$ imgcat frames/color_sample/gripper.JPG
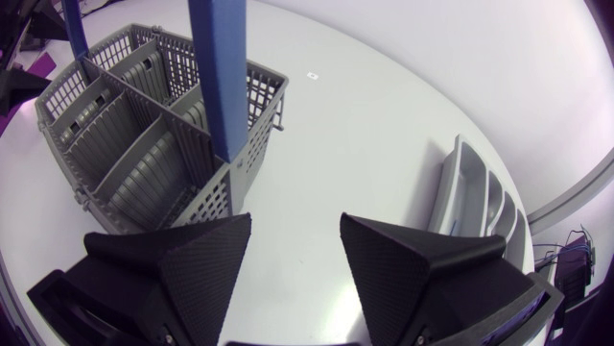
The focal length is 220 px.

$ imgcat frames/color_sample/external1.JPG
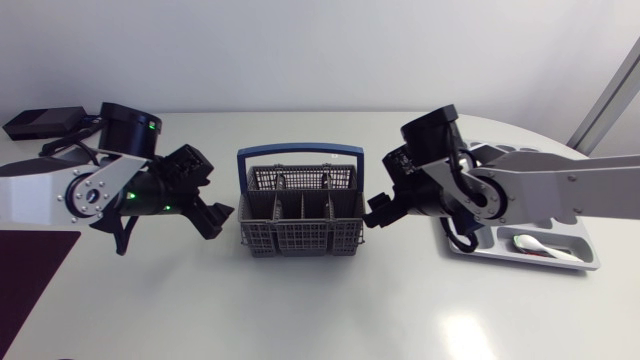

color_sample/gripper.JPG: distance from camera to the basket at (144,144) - 115 mm
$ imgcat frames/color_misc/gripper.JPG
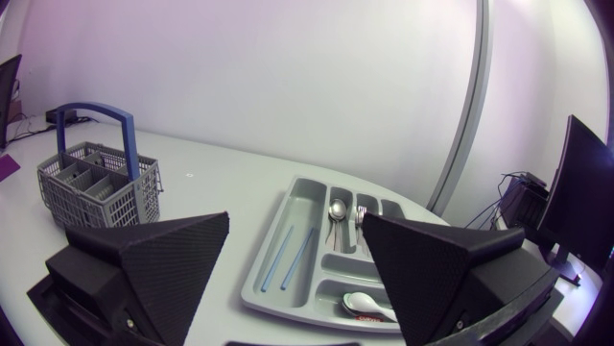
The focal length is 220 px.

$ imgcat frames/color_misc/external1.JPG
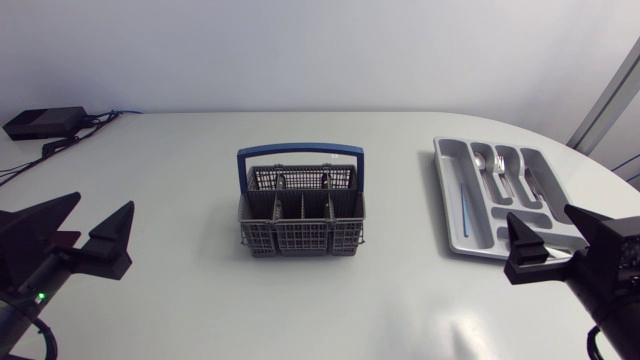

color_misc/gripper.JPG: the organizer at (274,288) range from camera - 277 mm
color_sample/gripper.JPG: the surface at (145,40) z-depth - 162 mm
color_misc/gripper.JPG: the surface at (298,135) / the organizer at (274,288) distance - 583 mm
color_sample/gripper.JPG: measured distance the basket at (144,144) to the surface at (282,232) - 152 mm
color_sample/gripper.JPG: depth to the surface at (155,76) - 176 mm
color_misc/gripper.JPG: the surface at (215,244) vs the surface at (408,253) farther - the surface at (215,244)
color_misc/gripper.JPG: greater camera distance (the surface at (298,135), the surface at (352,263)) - the surface at (298,135)
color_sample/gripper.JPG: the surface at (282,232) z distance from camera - 212 mm
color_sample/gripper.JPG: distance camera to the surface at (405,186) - 283 mm
